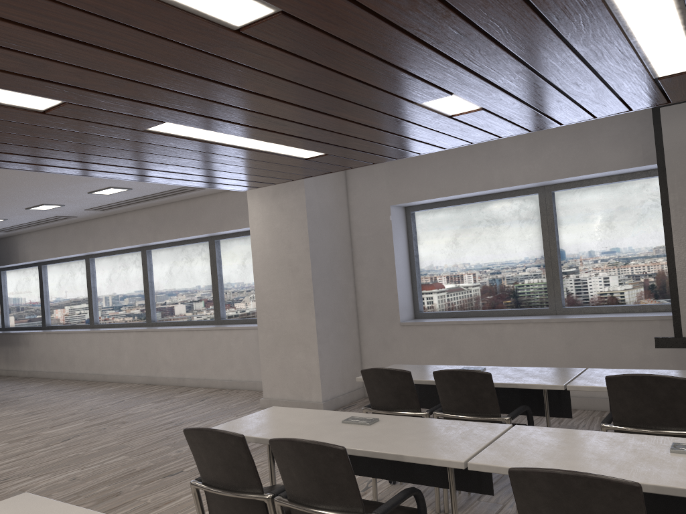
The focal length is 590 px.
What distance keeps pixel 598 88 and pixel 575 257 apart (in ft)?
11.2

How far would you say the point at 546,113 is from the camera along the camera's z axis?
12.3 ft

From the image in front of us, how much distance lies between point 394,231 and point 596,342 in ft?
8.51

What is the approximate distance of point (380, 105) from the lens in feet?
10.7

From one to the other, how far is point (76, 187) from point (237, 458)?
5.98m

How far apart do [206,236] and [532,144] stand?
537 centimetres

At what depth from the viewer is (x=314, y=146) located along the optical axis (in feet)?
13.5

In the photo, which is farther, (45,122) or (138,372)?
(138,372)

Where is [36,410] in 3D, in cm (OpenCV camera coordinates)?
(-433, 217, 840)

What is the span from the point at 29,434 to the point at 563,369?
604 centimetres

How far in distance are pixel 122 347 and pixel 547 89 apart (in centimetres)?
900

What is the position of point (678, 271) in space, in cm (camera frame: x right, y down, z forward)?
(279, 12, 493)

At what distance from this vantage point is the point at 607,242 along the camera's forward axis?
6220mm

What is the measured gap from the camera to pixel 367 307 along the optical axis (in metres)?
7.43

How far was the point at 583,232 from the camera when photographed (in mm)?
6354

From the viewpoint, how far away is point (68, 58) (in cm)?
225

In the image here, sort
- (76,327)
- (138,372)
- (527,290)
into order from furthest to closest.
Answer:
(76,327) → (138,372) → (527,290)

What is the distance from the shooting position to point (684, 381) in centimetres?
288

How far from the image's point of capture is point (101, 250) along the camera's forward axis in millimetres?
10624

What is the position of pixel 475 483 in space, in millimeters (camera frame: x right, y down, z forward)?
(647, 1108, 2905)

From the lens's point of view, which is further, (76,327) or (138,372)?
(76,327)

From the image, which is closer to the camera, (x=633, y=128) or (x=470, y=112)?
(x=470, y=112)

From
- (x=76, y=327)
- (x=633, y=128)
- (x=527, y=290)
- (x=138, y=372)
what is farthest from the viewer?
(x=76, y=327)
